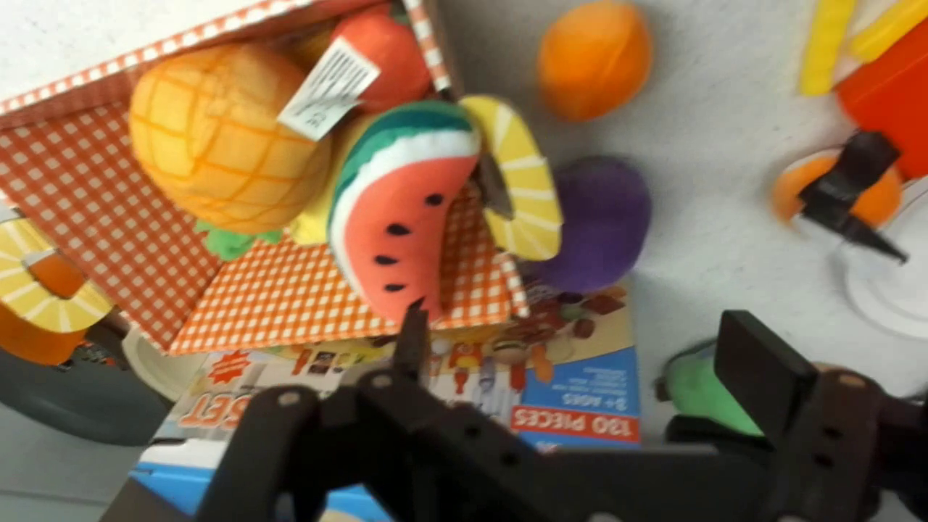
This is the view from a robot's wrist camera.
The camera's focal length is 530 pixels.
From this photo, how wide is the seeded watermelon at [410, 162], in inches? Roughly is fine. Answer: 2
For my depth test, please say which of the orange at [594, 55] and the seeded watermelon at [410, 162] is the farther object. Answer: orange
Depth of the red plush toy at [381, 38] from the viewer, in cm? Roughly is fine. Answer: 22
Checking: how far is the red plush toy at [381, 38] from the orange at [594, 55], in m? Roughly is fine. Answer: 0.10
